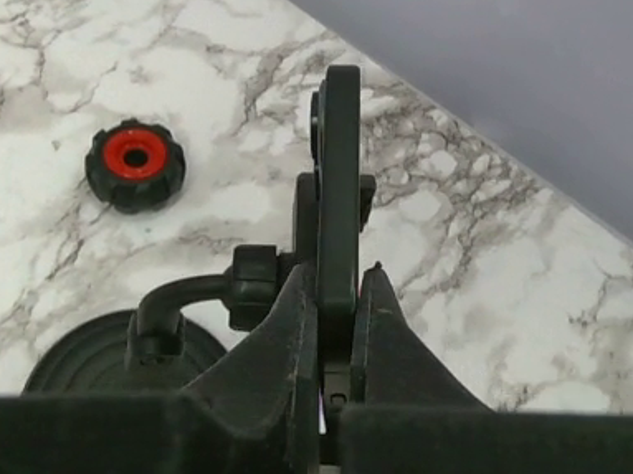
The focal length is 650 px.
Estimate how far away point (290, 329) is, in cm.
10.4
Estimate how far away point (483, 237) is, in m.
0.464
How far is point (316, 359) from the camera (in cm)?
9.3
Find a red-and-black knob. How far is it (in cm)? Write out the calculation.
Position in the image: (134, 162)
Edge pixels: (92, 187), (179, 146)
Span in pixels = √((179 - 92)² + (187 - 146)²) = 96 px
Physical span ≈ 5.6 cm
Depth = focal length · physical span / span in pixels = 650 · 5.6 / 96 = 37.9 cm
